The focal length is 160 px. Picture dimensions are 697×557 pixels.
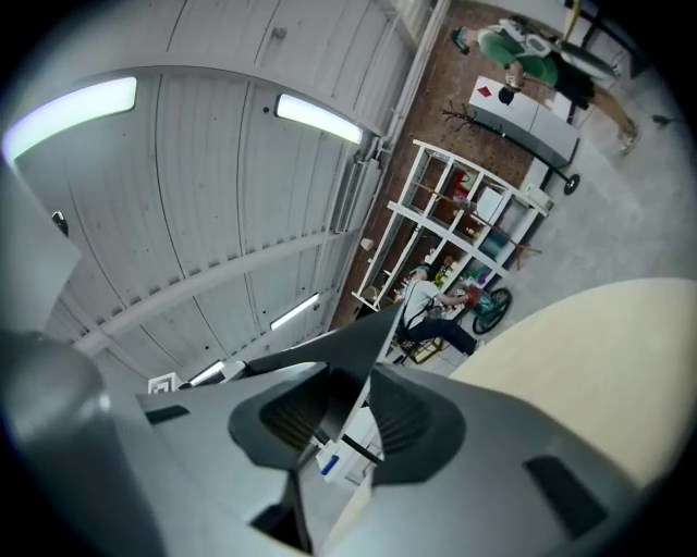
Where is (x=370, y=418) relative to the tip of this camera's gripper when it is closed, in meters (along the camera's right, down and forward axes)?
(0.142, 0.912, 0.862)

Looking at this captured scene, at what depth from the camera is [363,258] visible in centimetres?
384.9

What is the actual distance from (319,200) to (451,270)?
2423 mm

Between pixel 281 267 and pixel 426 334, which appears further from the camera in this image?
pixel 281 267

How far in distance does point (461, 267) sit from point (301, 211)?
2.527m

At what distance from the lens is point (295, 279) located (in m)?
3.131

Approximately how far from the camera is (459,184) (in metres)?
1.771

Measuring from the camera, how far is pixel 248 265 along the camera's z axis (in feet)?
5.938

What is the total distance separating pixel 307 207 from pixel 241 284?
4.900 feet

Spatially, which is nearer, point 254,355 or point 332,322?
point 254,355

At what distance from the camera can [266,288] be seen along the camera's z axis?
2555 millimetres

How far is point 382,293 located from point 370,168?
89.08 inches

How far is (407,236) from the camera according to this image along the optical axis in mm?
2976

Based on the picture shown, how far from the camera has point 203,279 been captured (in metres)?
1.403

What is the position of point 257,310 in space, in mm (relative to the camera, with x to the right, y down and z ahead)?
(-1689, 482, 2665)

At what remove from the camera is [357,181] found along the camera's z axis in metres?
2.374

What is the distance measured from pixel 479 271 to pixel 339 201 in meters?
2.525

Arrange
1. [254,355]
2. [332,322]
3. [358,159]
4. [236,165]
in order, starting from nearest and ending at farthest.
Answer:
[236,165] < [358,159] < [254,355] < [332,322]

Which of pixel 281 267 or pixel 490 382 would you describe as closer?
pixel 490 382

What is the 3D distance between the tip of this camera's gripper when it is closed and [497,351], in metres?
0.588

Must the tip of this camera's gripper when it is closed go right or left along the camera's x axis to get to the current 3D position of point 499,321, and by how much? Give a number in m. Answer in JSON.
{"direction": "right", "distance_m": 1.629}

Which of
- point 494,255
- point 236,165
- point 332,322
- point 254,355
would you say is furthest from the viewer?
point 332,322

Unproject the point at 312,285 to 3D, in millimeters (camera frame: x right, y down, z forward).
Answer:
(-951, 45, 3819)

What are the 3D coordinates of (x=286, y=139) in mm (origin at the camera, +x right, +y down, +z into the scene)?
(-704, -1566, 1359)

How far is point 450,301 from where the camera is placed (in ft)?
5.076

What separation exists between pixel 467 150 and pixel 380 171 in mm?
1531

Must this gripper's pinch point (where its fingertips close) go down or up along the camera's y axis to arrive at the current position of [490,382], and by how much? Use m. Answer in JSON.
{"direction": "down", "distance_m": 0.231}
